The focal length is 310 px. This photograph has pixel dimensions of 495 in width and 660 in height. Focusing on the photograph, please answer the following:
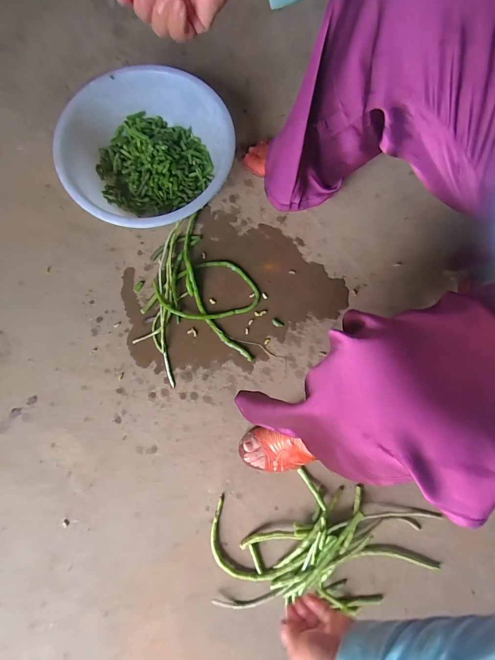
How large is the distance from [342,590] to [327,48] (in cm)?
81.8

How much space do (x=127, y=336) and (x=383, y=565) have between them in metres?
0.652

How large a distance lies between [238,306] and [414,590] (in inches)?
24.19

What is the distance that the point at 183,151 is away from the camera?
0.701 m

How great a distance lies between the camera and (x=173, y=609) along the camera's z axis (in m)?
0.551

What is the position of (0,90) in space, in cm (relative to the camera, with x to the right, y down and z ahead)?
(-59.4, -57.7, 74.2)

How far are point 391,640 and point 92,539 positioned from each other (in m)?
0.525

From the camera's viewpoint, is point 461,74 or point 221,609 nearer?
point 461,74

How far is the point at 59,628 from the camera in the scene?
548 mm

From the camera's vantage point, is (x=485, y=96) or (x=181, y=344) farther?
(x=181, y=344)

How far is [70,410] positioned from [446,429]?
0.649 meters

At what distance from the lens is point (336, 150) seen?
0.453 m

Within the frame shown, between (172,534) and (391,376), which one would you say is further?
(172,534)

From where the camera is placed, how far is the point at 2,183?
698 millimetres

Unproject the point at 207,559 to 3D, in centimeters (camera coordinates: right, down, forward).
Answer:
(-7.4, 42.0, 56.6)

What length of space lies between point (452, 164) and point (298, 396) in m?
0.435

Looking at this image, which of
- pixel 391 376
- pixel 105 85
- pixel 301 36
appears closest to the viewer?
pixel 391 376

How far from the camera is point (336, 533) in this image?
54.4cm

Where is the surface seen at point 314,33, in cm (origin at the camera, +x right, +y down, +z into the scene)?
(15.3, -67.7, 70.5)

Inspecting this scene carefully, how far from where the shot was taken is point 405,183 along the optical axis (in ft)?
2.300

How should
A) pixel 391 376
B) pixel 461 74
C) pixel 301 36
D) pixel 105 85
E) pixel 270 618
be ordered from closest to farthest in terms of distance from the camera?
1. pixel 391 376
2. pixel 461 74
3. pixel 270 618
4. pixel 105 85
5. pixel 301 36

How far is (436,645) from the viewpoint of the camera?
239 mm

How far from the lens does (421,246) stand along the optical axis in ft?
2.197
